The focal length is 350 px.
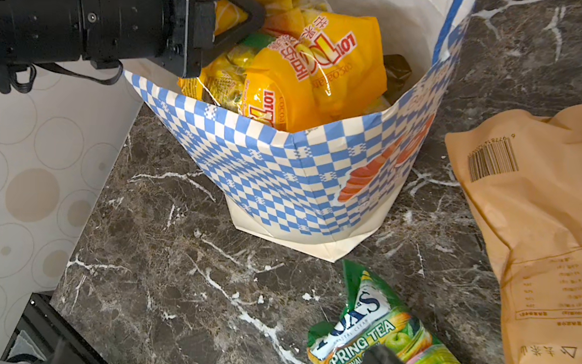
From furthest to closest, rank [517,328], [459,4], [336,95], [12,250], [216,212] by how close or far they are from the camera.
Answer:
[12,250] > [216,212] > [517,328] > [336,95] > [459,4]

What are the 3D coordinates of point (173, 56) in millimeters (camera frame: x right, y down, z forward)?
(-81, -81, 226)

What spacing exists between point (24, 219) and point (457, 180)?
29.05 inches

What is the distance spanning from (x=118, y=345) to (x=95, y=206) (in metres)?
0.284

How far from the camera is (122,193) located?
655 millimetres

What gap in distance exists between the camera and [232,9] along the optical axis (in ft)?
0.888

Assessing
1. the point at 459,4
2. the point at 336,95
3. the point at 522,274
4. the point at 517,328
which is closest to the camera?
the point at 459,4

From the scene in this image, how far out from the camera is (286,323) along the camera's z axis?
444 mm

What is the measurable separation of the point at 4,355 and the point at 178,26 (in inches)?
30.56

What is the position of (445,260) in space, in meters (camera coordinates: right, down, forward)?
(0.155, 0.075, 0.408)

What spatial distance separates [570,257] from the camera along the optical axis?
33.4 cm

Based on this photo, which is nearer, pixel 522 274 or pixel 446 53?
pixel 446 53

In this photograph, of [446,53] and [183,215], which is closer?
[446,53]

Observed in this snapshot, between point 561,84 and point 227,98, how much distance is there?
364 mm

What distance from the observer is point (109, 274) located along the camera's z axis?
590 mm

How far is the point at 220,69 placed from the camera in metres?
0.287

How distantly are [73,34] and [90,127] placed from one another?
0.615 metres

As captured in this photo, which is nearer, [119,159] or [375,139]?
[375,139]

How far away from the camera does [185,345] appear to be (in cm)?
48.4

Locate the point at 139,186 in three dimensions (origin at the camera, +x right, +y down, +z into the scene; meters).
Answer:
(-0.300, 0.010, 0.641)

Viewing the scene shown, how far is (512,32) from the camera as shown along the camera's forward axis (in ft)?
1.545

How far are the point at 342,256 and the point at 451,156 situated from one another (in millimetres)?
157

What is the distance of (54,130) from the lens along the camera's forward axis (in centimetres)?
63.4
